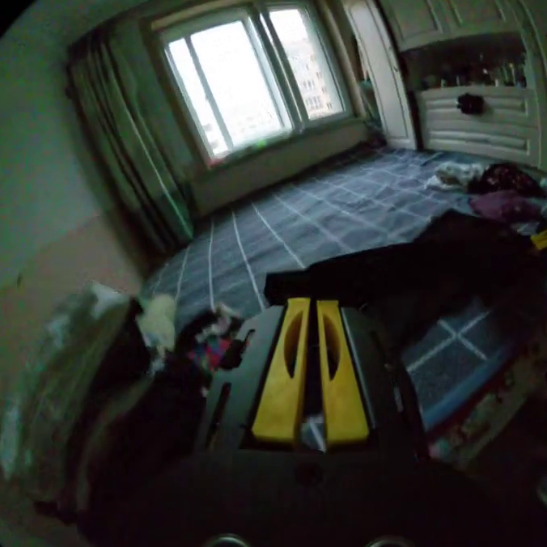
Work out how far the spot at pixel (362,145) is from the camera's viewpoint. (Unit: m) 2.42
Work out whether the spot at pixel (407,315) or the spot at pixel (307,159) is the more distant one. spot at pixel (307,159)
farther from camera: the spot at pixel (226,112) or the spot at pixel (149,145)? spot at pixel (226,112)
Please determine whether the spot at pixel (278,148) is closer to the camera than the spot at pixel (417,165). no
